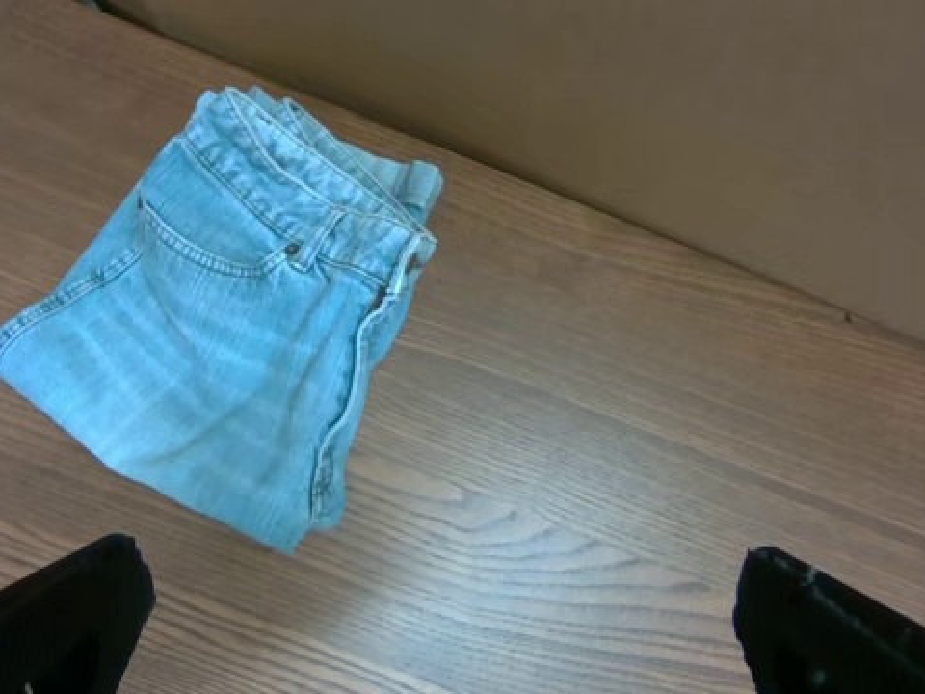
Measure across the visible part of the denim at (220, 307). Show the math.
Actual size ≈ 26.8 cm
Opposite edges: (138, 481), (311, 117)
Size in the image = sqrt((311 - 138)^2 + (481 - 117)^2) = 403 px
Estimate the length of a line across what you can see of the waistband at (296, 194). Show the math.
Actual size ≈ 16.7 cm
Opposite edges: (195, 113), (405, 280)
Size in the image = sqrt((405 - 195)^2 + (280 - 113)^2) = 268 px
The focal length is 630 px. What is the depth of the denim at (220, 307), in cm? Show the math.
Distance = focal length * actual size / size in the image = 630 * 26.8 / 403 = 41.9 cm
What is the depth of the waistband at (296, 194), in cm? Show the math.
Distance = focal length * actual size / size in the image = 630 * 16.7 / 268 = 39.3 cm
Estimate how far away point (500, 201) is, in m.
0.511
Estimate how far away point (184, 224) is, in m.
0.394
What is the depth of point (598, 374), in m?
0.478
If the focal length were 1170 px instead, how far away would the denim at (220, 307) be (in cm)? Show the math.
Distance = focal length * actual size / size in the image = 1170 * 26.8 / 403 = 77.8 cm
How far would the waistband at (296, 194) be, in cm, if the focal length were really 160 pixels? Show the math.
Distance = focal length * actual size / size in the image = 160 * 16.7 / 268 = 10.0 cm
